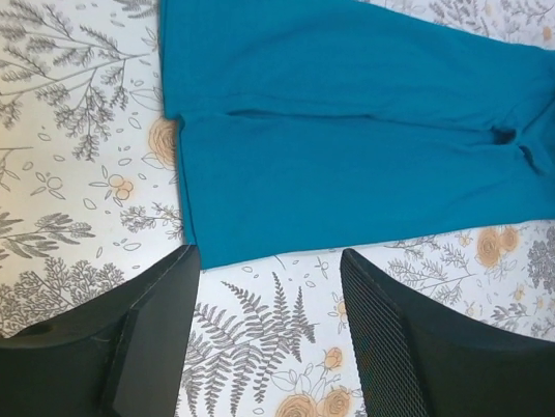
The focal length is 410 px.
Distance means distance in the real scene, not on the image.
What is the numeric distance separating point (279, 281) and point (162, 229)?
10.2 cm

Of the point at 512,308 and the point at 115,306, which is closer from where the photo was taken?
the point at 115,306

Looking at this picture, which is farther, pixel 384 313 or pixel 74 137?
pixel 74 137

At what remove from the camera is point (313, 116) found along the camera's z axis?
34.6 centimetres

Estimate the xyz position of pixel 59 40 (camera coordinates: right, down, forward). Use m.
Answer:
(-0.140, -0.108, 0.256)

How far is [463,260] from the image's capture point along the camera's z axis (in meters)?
0.437

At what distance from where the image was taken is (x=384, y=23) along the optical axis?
390mm

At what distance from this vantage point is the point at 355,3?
37.1 centimetres

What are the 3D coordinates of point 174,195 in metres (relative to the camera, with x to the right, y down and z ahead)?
(-0.073, -0.009, 0.287)

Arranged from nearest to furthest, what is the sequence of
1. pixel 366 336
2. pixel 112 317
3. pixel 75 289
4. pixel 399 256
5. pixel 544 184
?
pixel 112 317, pixel 366 336, pixel 75 289, pixel 399 256, pixel 544 184

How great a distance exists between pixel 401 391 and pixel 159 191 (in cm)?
23.4

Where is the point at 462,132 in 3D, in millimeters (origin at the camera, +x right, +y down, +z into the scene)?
(201, -83, 443)

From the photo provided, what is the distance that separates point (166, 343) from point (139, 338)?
0.022 meters

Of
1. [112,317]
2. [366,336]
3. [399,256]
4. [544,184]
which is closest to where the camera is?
[112,317]

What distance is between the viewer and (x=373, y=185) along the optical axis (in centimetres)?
37.2

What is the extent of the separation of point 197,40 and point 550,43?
1.676 feet

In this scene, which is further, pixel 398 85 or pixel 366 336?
pixel 398 85

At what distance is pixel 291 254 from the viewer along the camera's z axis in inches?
13.07

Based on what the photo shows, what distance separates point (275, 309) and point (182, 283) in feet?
0.680

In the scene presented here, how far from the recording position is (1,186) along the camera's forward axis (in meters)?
0.236

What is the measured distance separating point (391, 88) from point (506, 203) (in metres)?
0.204

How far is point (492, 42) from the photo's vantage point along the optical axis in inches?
18.68

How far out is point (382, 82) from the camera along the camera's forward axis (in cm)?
38.7
